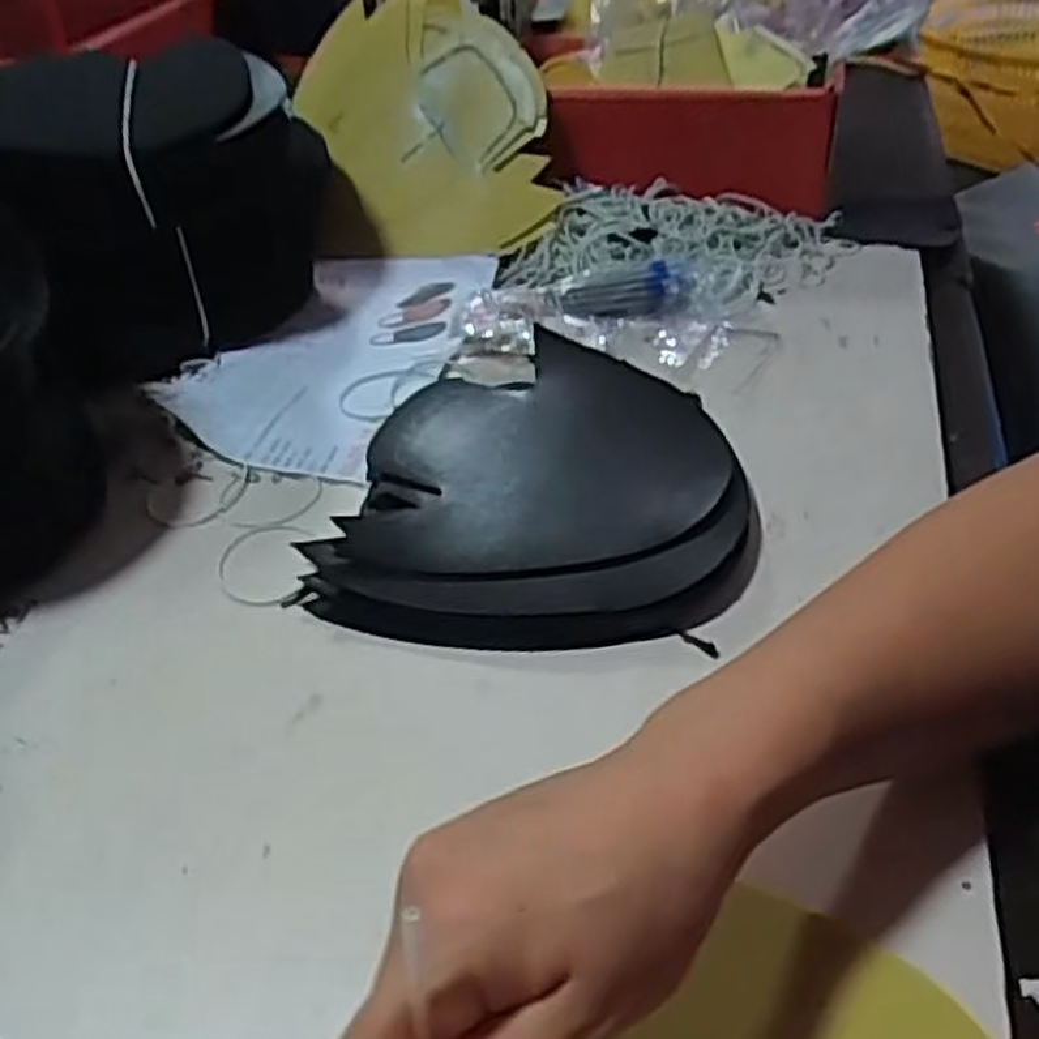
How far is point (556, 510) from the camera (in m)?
0.498
